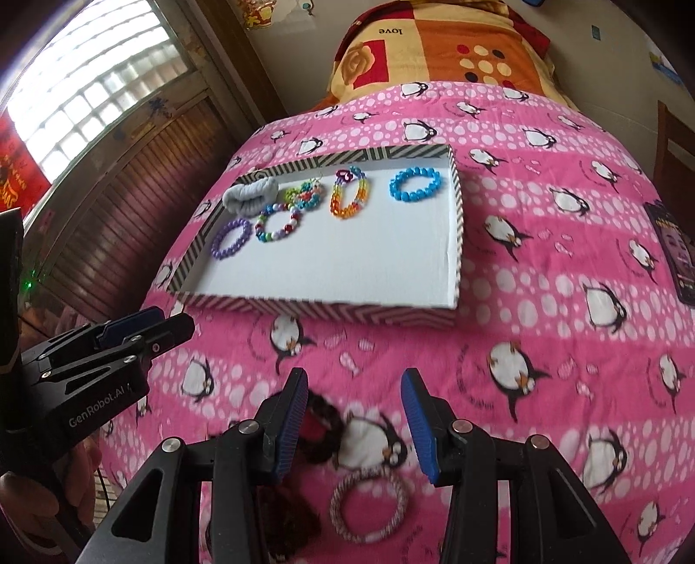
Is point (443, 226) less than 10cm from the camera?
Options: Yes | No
No
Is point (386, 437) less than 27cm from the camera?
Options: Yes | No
Yes
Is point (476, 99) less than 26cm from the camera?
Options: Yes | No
No
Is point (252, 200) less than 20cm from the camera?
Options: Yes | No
No
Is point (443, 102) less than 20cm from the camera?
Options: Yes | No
No
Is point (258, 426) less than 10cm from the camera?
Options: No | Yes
Yes
